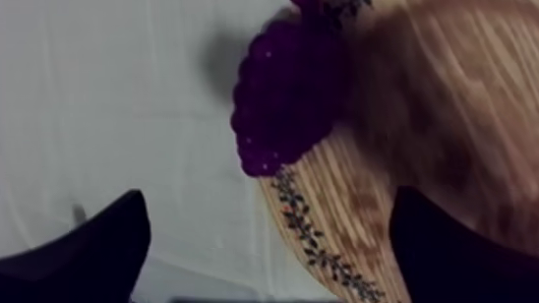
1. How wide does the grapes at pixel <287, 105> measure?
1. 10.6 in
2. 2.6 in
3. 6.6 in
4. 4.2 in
2. 2.6 in
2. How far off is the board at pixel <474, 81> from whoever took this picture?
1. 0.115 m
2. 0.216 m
2. 0.216 m
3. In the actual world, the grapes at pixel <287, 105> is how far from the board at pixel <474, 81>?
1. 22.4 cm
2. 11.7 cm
2. 11.7 cm
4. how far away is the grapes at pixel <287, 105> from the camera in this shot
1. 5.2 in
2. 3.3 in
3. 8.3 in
3. 8.3 in
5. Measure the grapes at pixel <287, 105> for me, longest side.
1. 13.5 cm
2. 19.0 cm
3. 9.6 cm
3. 9.6 cm
